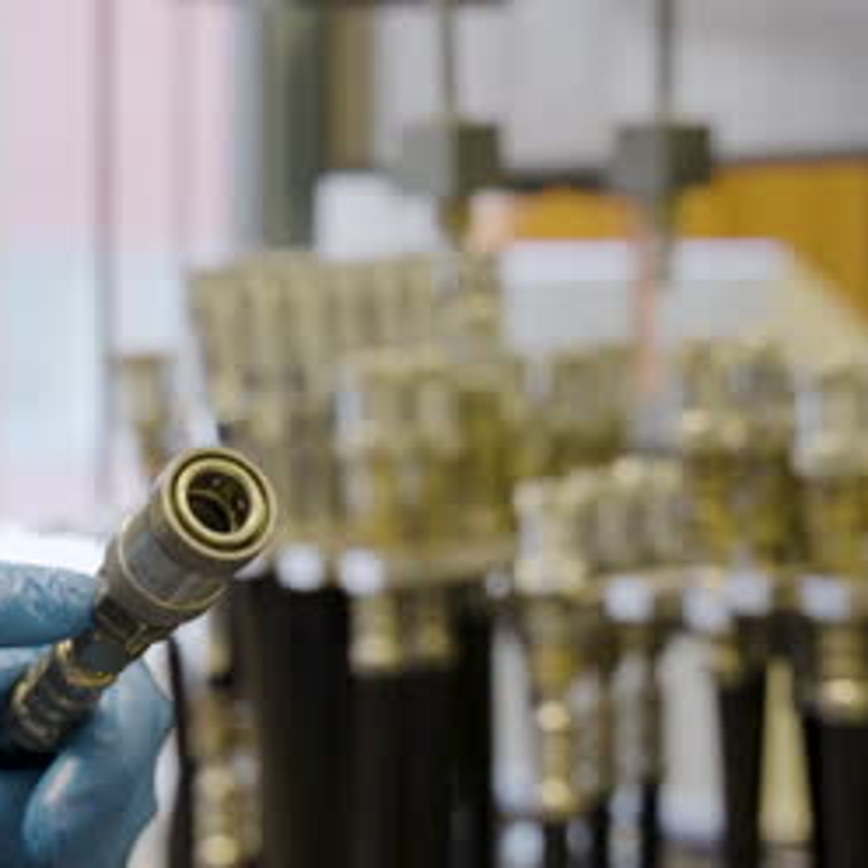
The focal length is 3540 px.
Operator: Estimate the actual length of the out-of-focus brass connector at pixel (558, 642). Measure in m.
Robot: 0.113m
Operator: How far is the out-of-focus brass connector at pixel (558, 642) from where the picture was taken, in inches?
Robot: 46.1in
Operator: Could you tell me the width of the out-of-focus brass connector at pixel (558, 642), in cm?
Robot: 2.7cm
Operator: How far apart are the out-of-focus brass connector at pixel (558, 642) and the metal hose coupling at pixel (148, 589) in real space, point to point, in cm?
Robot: 45.4cm
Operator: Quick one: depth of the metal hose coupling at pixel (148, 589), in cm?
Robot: 73.8cm
